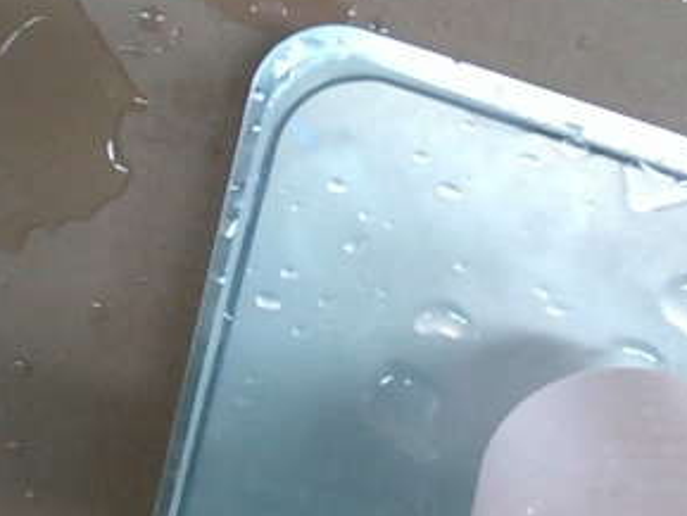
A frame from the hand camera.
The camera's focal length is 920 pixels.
Q: I need to know: is the point at (643, 134) over 20 inches from the camera?
A: no
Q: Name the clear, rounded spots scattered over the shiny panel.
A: water droplets
Q: The point at (607, 96) vs the point at (602, 262): is the first one farther from the camera?
A: yes
Q: I'd like the distance from the camera to the spot seen at (343, 388). (Unit: inches) Leave out the unit.
A: 8.2
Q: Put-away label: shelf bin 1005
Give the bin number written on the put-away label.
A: 1005
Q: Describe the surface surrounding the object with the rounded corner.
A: It is a brownish-grey surface that is wet in places.
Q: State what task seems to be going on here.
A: A pale, rounded tip is over a wet, shiny object, perhaps to wipe it or pick it up, but the exact task isn't clear.
